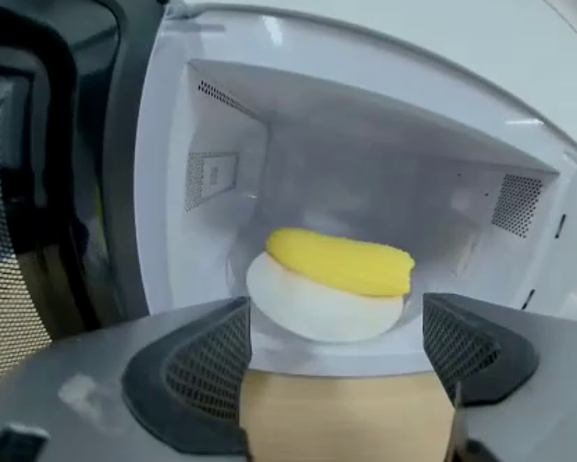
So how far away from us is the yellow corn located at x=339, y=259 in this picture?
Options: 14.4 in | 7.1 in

7.1 in

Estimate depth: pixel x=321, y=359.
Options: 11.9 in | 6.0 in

6.0 in

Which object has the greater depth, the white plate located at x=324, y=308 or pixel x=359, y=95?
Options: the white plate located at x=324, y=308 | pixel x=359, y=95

the white plate located at x=324, y=308

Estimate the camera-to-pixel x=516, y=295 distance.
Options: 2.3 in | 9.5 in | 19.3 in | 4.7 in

4.7 in

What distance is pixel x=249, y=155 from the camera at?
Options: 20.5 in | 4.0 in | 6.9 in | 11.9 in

11.9 in

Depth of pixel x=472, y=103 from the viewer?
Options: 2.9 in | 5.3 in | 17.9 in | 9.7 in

2.9 in

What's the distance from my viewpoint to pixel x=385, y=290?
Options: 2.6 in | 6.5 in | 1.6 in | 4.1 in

6.5 in

